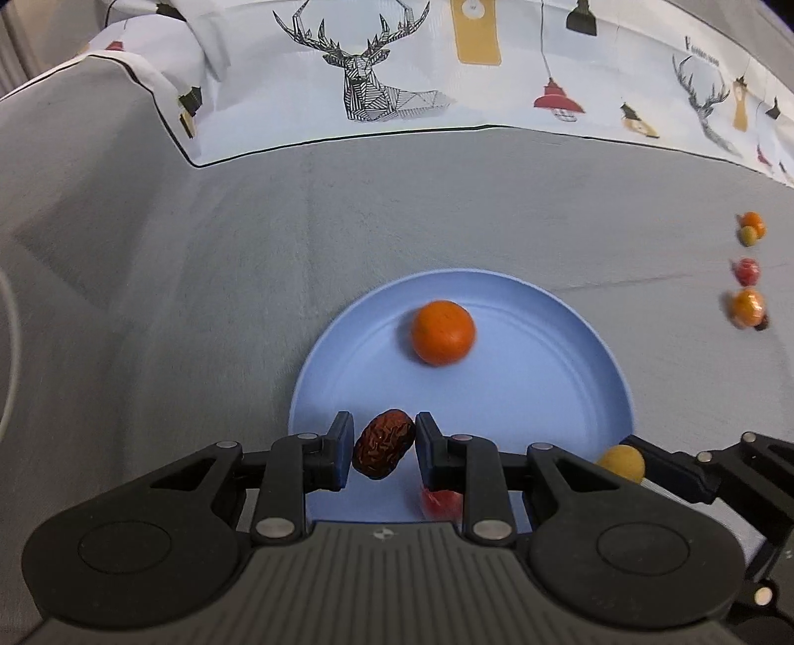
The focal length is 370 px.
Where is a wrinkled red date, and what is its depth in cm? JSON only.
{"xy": [390, 433], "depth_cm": 13.1}
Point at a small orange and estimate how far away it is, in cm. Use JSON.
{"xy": [442, 330], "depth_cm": 20.5}
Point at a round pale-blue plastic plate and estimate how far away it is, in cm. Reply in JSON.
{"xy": [539, 377], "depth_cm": 21.3}
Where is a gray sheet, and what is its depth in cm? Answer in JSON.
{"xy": [177, 294], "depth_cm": 24.9}
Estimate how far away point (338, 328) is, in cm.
21.0
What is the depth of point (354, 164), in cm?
31.9
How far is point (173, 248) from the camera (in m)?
0.267
